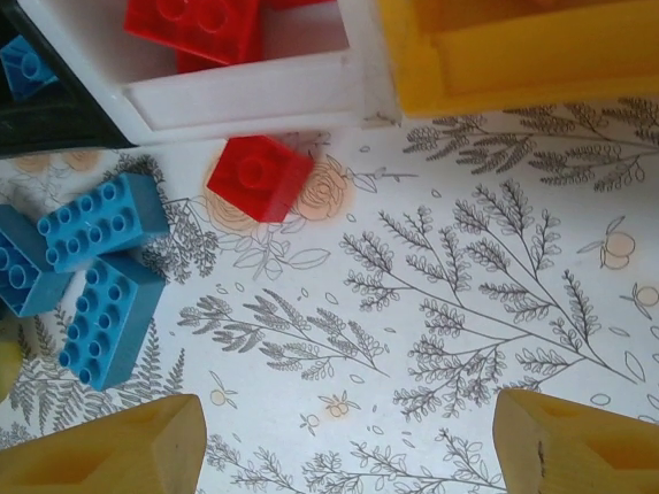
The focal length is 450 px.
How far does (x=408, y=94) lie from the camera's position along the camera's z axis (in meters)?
0.143

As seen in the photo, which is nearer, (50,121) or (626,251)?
(626,251)

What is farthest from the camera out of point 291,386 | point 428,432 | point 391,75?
point 291,386

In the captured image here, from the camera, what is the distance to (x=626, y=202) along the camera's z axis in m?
0.156

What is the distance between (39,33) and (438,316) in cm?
18.2

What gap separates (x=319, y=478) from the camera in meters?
0.207

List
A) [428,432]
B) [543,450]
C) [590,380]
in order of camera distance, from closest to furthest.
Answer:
[543,450], [590,380], [428,432]

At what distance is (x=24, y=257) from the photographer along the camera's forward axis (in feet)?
0.819

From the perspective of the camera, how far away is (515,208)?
0.170m

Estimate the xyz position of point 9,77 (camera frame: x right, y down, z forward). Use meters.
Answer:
(-0.165, -0.087, 0.233)

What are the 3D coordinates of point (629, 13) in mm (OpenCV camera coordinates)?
(80, -62, 115)

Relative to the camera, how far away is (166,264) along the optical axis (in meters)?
0.235

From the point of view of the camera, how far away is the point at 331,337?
7.93 inches

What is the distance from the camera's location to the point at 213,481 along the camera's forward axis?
0.230 metres

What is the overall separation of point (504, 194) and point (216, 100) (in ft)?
0.379

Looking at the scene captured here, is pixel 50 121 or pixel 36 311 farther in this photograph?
pixel 36 311

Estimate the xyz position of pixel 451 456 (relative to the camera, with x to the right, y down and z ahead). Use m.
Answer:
(0.050, 0.087, 0.184)

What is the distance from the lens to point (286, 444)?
8.38 inches

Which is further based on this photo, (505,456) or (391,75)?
(391,75)

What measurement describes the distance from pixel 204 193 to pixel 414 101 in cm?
12.1

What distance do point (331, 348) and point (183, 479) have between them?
0.120 m

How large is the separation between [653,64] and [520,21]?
38mm

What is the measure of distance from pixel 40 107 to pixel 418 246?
177 millimetres
